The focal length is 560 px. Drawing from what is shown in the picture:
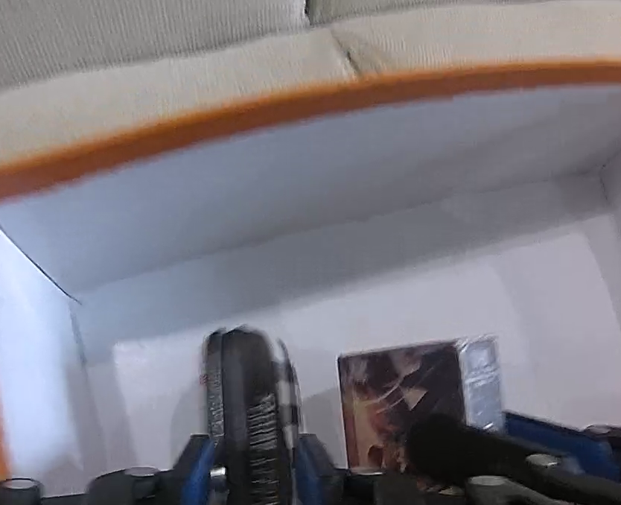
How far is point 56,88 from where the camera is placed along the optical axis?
0.272 m

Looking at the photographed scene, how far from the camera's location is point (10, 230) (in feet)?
0.515

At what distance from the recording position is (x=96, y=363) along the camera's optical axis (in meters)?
0.211

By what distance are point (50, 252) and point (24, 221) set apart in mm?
25

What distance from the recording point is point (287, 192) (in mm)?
207

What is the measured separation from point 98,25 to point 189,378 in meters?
0.227

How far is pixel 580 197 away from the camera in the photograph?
27.0 cm

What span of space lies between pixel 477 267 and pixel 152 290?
0.145 meters

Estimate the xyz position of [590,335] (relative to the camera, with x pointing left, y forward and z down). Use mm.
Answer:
(-135, 241, 36)

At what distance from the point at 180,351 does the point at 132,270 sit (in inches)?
1.55

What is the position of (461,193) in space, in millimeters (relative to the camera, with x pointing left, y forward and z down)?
(-72, 258, -29)

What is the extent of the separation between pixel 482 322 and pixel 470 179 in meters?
0.065

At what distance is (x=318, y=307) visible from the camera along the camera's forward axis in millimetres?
233

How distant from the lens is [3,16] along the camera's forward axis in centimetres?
27.1

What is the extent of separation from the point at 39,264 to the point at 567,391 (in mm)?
229

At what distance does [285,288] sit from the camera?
23.4cm

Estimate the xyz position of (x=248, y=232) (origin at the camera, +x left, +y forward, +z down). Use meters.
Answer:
(0.025, 0.226, -0.008)

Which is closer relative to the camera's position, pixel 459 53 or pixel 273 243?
pixel 273 243

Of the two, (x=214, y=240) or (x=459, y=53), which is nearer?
(x=214, y=240)

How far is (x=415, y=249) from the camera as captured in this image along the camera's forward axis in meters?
0.249
